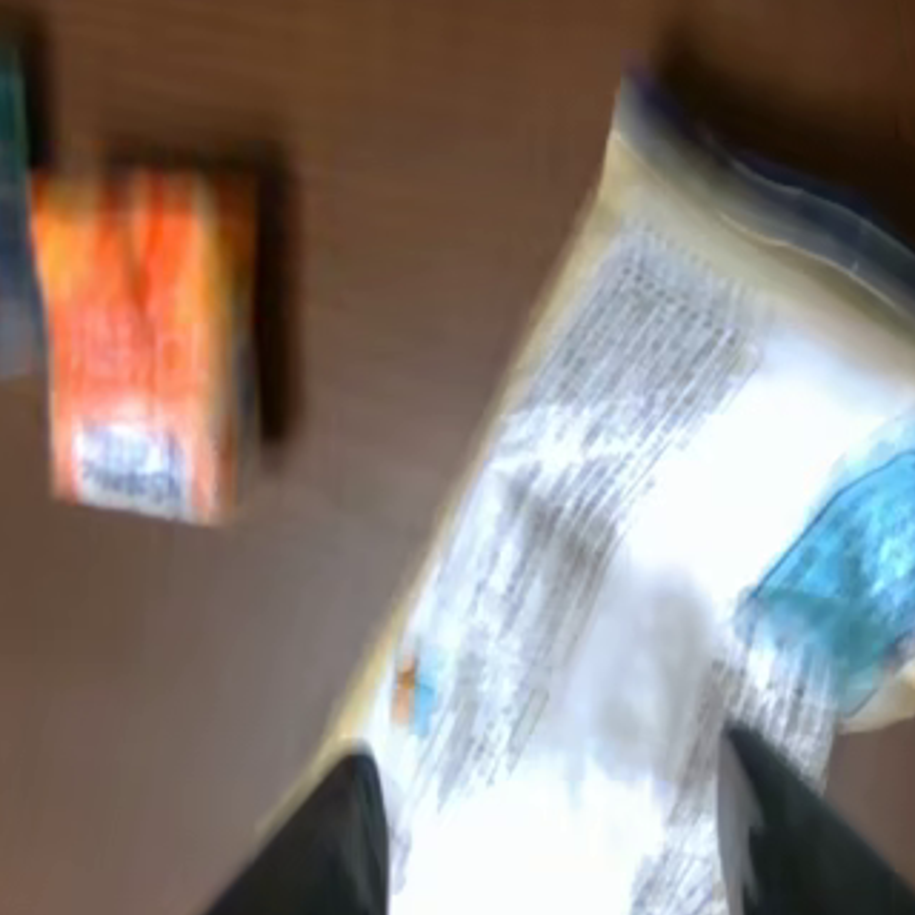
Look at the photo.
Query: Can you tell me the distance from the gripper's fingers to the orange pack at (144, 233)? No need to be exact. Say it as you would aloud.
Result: Seventeen centimetres.
